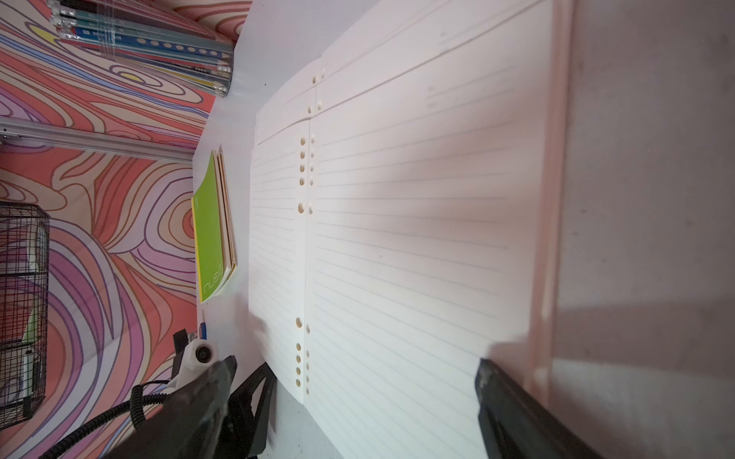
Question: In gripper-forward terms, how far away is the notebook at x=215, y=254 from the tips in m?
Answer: Approximately 0.298 metres.

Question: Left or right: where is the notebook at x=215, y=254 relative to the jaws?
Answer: Left.

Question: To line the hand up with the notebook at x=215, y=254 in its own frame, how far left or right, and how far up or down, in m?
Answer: 0.236 metres to the left, 0.135 metres down.

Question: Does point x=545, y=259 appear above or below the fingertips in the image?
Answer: Above.

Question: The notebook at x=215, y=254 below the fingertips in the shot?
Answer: No.

